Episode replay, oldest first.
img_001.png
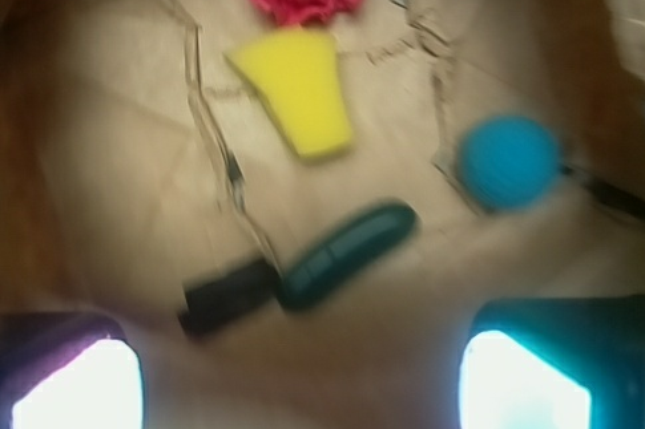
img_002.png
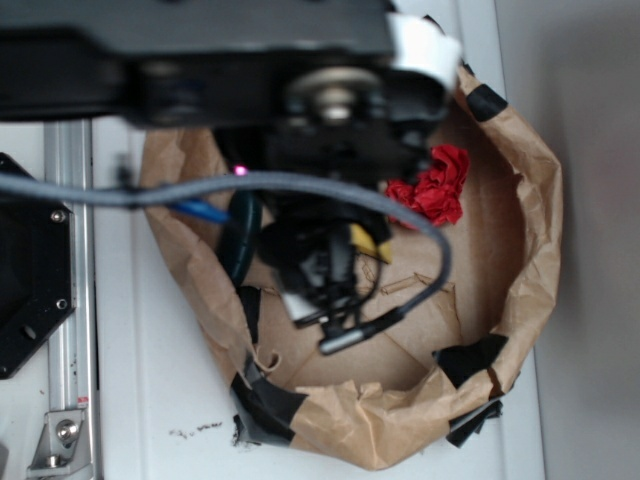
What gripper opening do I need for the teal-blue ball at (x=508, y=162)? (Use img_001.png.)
The width of the teal-blue ball at (x=508, y=162) is 4.2 centimeters.

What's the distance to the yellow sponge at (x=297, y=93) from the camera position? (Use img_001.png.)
The yellow sponge at (x=297, y=93) lies at roughly 18.4 centimeters from the camera.

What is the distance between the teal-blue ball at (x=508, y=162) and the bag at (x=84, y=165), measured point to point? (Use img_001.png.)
Straight-line distance, the teal-blue ball at (x=508, y=162) to the bag at (x=84, y=165): 19.3 centimeters.

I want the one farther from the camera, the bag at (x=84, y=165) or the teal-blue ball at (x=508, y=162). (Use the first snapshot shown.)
Looking at the bag at (x=84, y=165) and the teal-blue ball at (x=508, y=162), the one further back is the bag.

